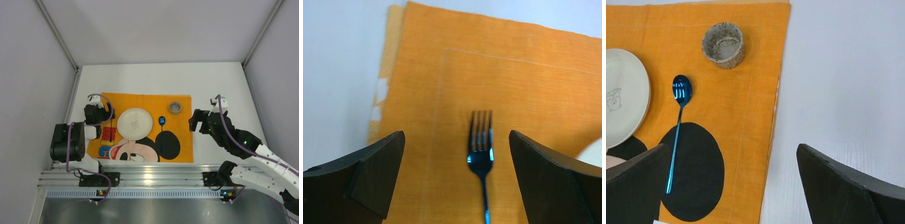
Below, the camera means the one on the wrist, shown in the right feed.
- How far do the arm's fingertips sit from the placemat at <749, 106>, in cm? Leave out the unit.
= 22
